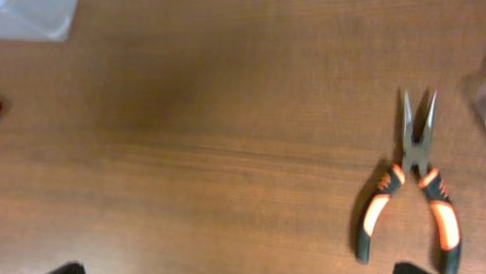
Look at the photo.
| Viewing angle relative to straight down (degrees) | 19 |
